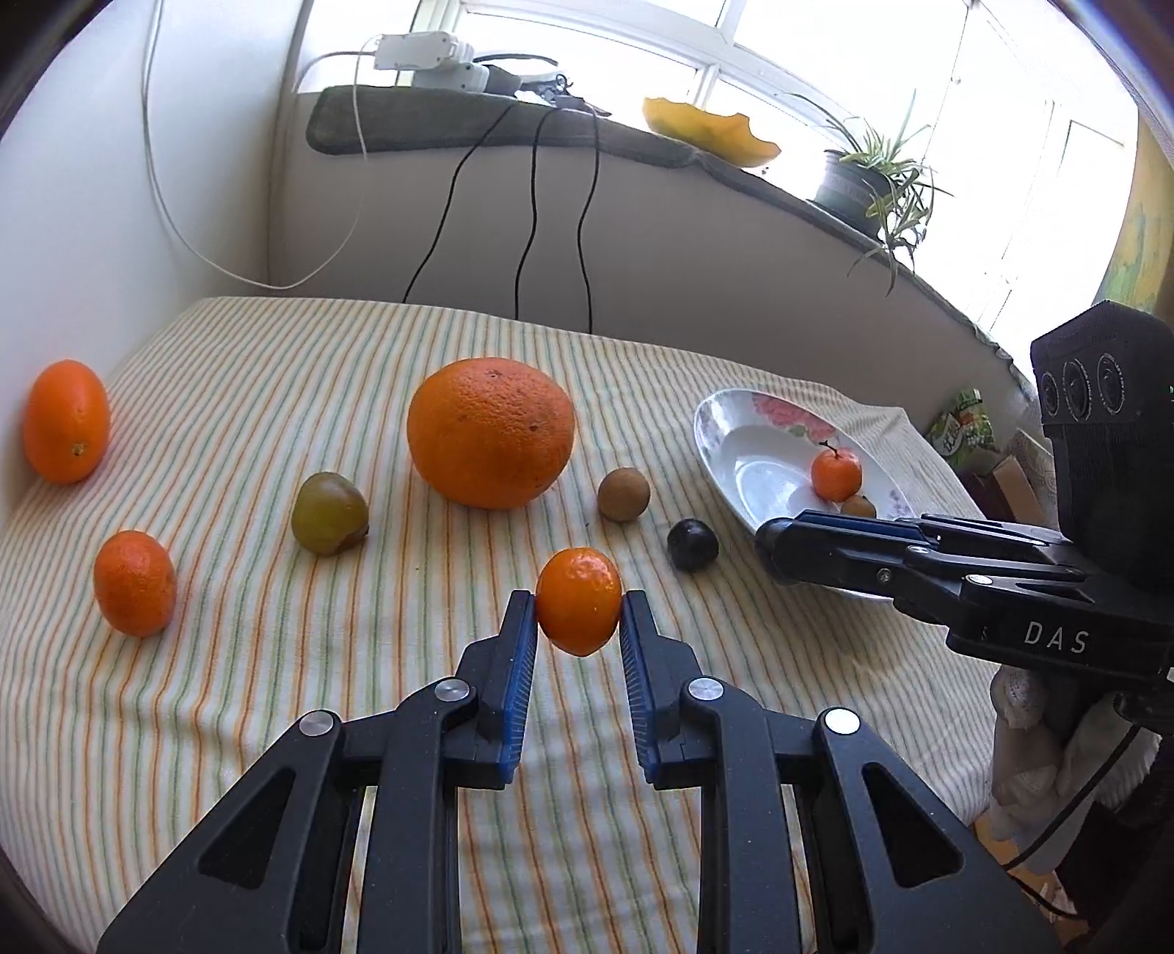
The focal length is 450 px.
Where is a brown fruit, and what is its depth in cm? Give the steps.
Pixel: (625, 494)
Edge pixels: (623, 467), (623, 522)
Size in the image = 522 - 467 = 55 px
Actual size: about 2.5 cm
Distance = focal length * actual size / size in the image = 450 * 2.5 / 55 = 20.5 cm
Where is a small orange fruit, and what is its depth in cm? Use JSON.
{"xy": [577, 594], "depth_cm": 10.5}
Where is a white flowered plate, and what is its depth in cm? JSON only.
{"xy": [760, 442], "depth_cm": 28.6}
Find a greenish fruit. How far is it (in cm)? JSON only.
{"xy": [328, 521], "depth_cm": 14.9}
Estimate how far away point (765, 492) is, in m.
0.260
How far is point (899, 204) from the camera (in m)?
0.367
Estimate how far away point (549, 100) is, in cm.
40.0
